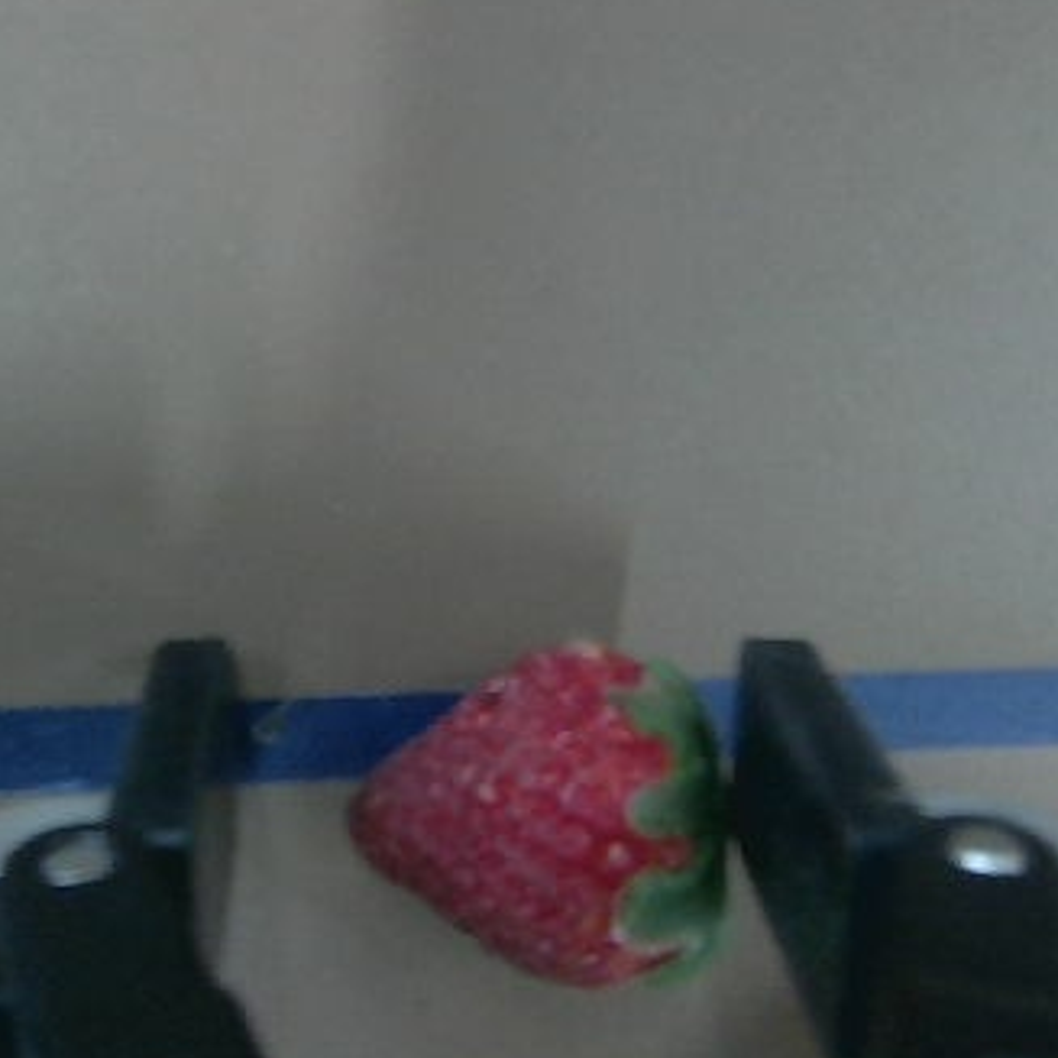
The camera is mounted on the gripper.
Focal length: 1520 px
Planning a pinch grasp on the strawberry: how wide is it in centimeters?
Answer:
The strawberry has a width of 3.0 cm.
Estimate the distance from the camera to the strawberry. In centimeters, please.
Answer:
The strawberry is at a depth of 13.4 cm.
